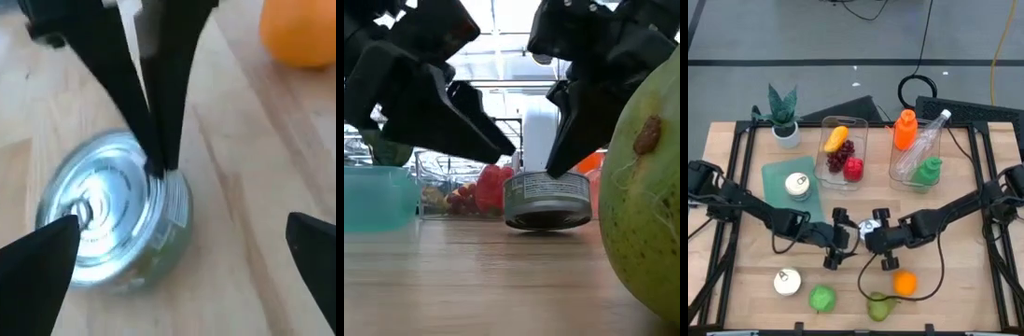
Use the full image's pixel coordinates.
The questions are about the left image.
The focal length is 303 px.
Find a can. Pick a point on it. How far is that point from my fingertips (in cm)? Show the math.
Where the fingertips would meet: pixel (182, 224), depth ≈ 11.0 cm
Can: pixel (115, 210), depth ≈ 14.5 cm
Ahead = object depth − fingertip depth = 14.5 − 11.0 = 3.5 cm
Right of the fingertips ≈ -2.9 cm
Down from the fingertips ≈ 0.0 cm
Total distance = √(ahead² + right² + down²) = √(3.5² + (-2.9)² + 0.0²) = 4.5 cm
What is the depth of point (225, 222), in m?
0.18
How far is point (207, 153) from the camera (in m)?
0.21
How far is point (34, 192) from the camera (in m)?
0.23
